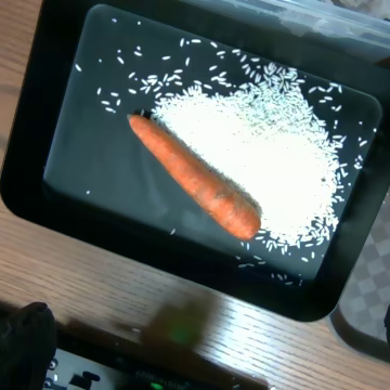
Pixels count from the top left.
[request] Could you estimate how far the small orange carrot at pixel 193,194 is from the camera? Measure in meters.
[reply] ~0.274 metres
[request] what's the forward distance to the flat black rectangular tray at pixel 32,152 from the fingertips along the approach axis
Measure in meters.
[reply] ~0.199 metres
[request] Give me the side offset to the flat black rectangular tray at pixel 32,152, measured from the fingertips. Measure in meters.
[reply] 0.150 metres left
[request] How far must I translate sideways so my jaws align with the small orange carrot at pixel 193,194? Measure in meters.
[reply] 0.019 metres left
